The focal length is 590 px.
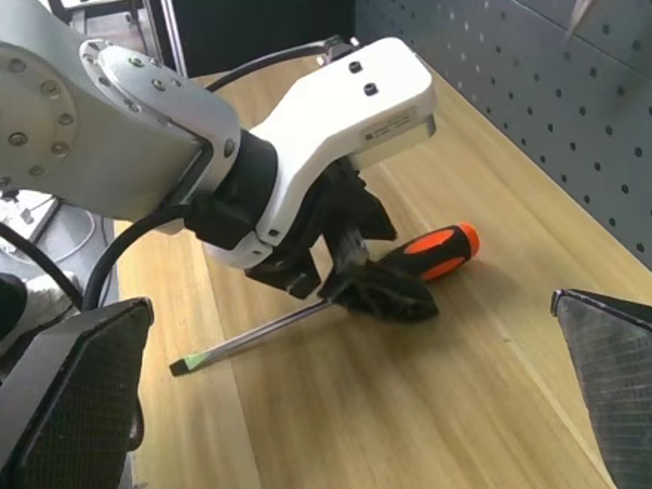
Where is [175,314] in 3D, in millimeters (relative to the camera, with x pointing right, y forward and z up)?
(-84, 322, -40)

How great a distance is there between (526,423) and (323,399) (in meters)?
0.091

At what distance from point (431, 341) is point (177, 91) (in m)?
0.169

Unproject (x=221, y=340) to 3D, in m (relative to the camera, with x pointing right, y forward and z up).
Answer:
(-0.056, 0.307, -0.051)

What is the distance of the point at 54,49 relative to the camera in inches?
7.17

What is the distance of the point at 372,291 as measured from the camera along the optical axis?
0.966 ft

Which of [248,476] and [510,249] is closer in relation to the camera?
[248,476]

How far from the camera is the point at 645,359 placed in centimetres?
7.9

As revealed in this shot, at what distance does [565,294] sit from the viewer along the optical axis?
0.105m

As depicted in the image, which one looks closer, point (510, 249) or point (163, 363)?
point (163, 363)

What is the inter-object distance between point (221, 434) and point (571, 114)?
27.2 cm

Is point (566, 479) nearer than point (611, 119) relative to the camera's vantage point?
Yes

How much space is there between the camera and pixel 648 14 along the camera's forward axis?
0.931 feet

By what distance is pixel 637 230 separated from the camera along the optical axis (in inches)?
12.81

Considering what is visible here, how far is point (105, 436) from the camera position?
0.262 ft

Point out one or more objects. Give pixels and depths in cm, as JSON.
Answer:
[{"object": "screwdriver", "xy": [273, 326], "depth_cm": 30.4}]

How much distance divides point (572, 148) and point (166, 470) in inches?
11.57

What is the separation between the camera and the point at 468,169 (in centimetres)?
40.5
